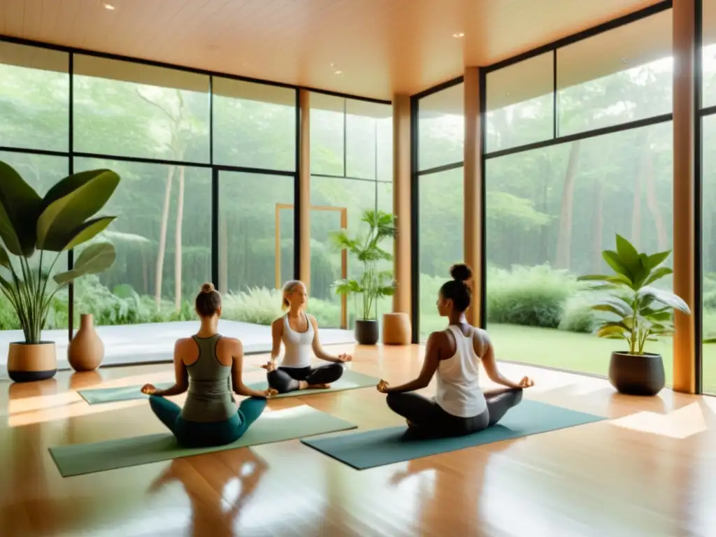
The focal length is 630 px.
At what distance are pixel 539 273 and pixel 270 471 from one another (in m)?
4.58

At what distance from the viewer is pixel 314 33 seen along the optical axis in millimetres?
6105

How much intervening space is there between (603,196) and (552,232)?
665mm

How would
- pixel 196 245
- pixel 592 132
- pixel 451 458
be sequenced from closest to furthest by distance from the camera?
pixel 451 458 → pixel 592 132 → pixel 196 245

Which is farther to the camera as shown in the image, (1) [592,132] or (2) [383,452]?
(1) [592,132]

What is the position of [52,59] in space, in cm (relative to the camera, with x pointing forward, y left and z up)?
(640, 310, 212)

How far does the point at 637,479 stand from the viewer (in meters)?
2.91

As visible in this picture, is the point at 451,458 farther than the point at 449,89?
No

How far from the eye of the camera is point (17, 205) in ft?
17.5

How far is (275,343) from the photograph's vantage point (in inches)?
186

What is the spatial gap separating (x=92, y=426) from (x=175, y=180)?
3.68 metres

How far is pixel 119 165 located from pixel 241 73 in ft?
5.93

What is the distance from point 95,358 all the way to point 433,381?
127 inches

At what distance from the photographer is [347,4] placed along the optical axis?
17.7 ft

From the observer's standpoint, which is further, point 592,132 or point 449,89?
point 449,89

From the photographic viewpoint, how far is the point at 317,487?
2783 millimetres

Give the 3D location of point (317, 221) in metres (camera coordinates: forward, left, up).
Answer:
(8.12, 0.52, 0.61)

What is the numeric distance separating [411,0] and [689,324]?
3.50 metres

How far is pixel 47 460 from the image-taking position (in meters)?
3.19

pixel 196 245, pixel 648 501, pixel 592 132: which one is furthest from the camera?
pixel 196 245

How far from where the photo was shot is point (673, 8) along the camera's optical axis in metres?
5.11

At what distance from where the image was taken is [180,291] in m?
6.96

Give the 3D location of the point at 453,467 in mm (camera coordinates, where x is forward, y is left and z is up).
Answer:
(3049, -460, -959)
